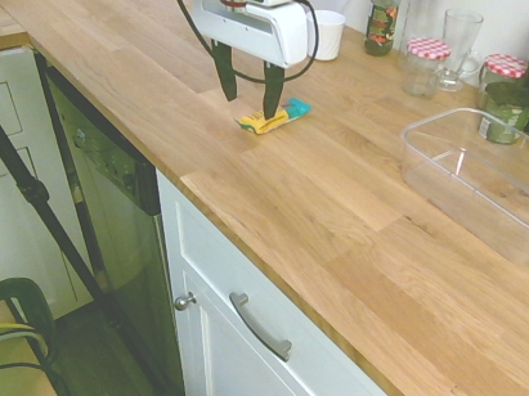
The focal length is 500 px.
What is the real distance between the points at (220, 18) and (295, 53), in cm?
13.2
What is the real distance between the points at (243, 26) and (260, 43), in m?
0.034
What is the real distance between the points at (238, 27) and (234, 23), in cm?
0.8
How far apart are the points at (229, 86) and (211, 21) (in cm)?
10.2
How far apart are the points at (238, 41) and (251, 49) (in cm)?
2.5
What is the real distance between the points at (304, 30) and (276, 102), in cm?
12.3
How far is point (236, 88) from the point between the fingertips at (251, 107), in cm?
4.4
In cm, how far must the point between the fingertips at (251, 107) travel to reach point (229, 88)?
4.6
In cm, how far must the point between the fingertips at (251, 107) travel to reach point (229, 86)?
4.7
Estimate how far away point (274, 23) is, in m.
0.614
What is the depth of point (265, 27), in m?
0.637
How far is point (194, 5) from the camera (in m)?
0.712
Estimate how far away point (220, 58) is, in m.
0.738
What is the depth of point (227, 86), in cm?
75.8
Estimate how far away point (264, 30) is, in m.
0.638
